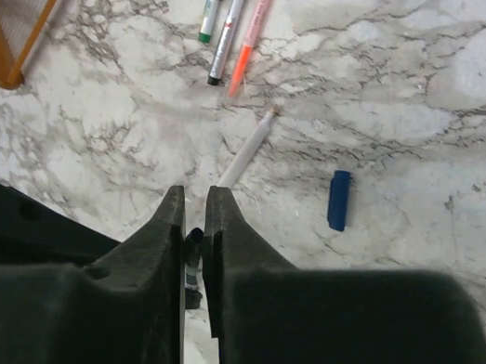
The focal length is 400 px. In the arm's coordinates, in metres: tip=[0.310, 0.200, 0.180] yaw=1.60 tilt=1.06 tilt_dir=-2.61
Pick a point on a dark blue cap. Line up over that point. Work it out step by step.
Dark blue cap: at (341, 178)
Where the gripper would land: (365, 168)
Error right in the picture ≈ -0.014 m
Error up in the picture ≈ -0.007 m
Picture right, in the arm's axes = (cos(yaw), sin(yaw)) = (cos(1.60), sin(1.60)) = (-0.029, 1.000)
Picture up, in the arm's axes = (-sin(yaw), cos(yaw)) = (-1.000, -0.029)
Move = error right · picture right + error up · picture up = -0.014 · (-0.029, 1.000) + (-0.007) · (-1.000, -0.029) = (0.007, -0.014) m
New position = tip + move = (0.310, 0.200) + (0.007, -0.014) = (0.317, 0.186) m
Distance to move = √(0.007² + (-0.014)²) = 0.016 m
Lined up before the move (within 0.02 m)? 0.016 < 0.02, so yes
